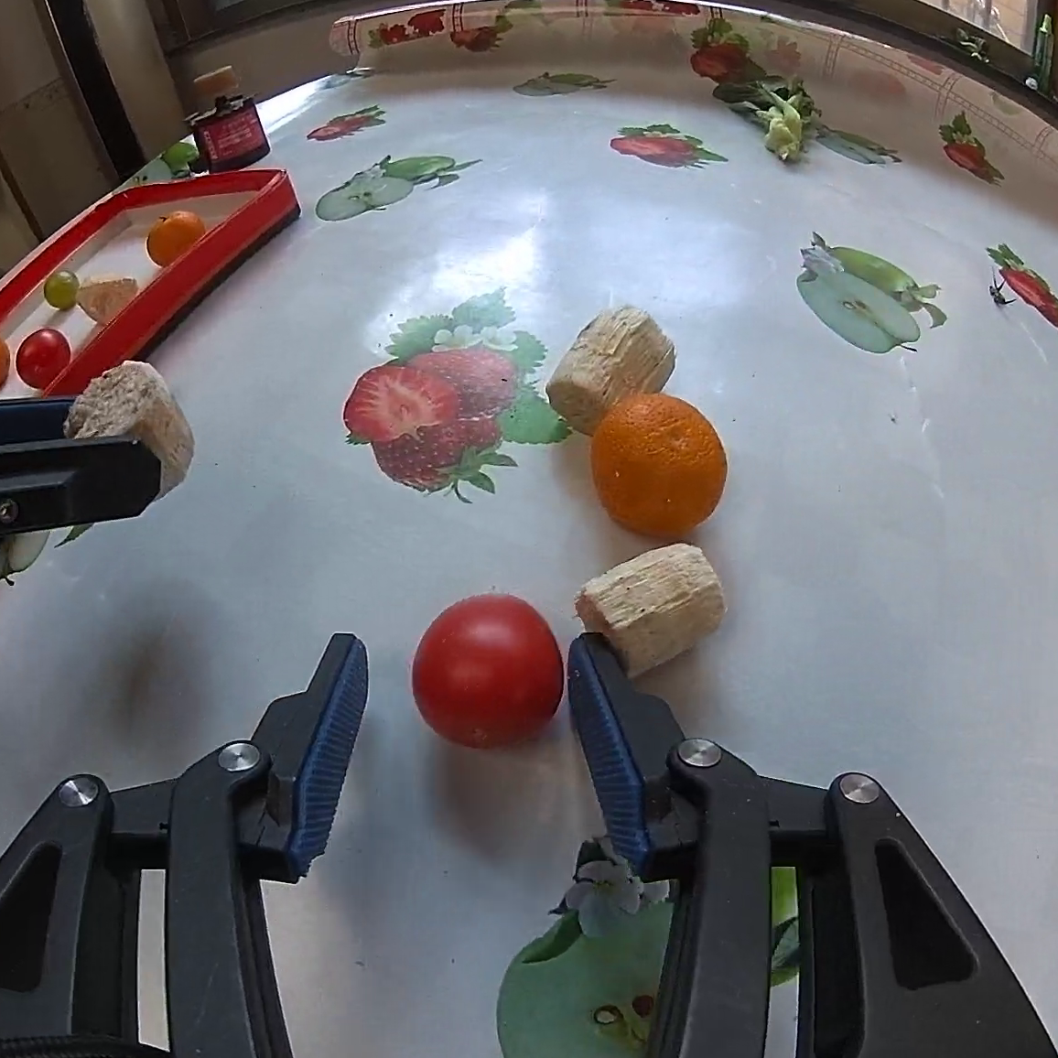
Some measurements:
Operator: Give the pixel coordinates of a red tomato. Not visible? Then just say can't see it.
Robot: (x=487, y=668)
